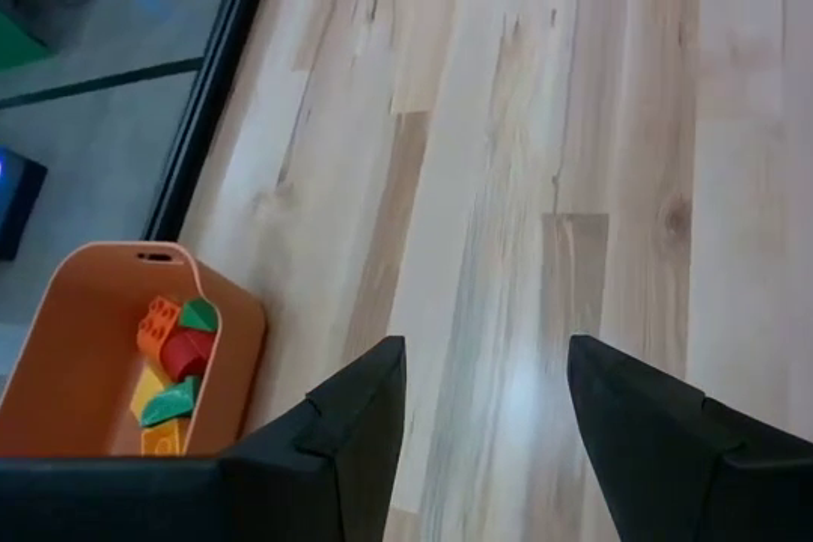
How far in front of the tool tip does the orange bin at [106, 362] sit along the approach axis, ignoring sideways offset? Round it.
About 0.22 meters, forward only.
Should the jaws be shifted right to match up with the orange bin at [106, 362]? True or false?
false
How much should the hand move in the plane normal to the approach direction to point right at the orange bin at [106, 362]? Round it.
Move the gripper 0.26 meters to the left and 0.13 meters down.
